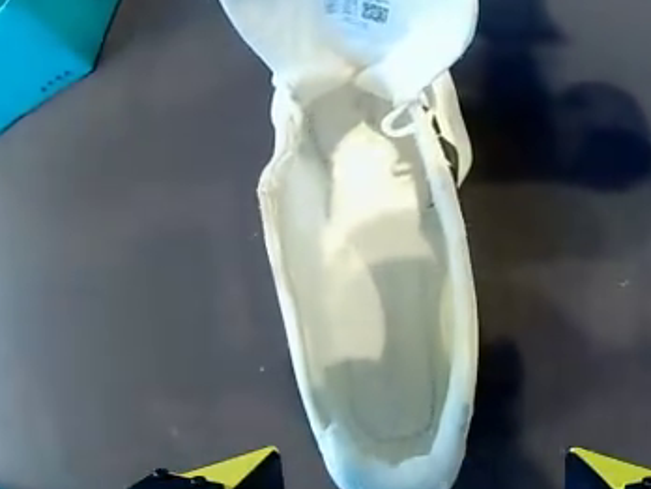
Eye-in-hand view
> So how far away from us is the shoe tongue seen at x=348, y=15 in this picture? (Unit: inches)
Approximately 5.0 in.
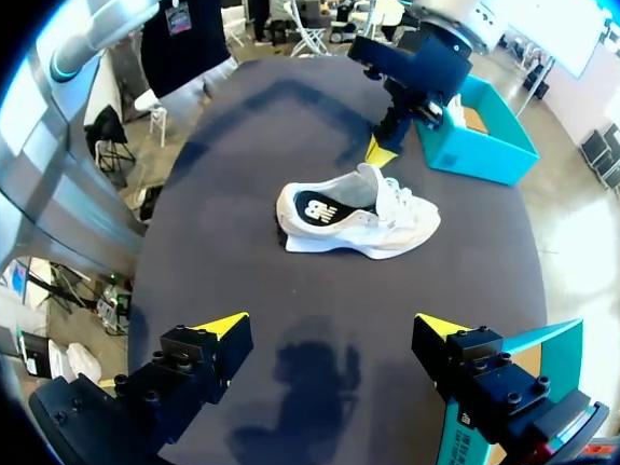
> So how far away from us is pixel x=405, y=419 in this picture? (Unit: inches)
Approximately 10.5 in.
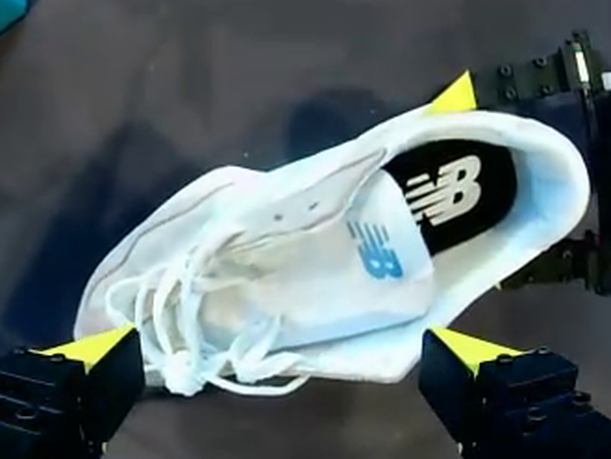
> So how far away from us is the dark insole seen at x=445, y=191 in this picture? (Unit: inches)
Approximately 8.0 in.
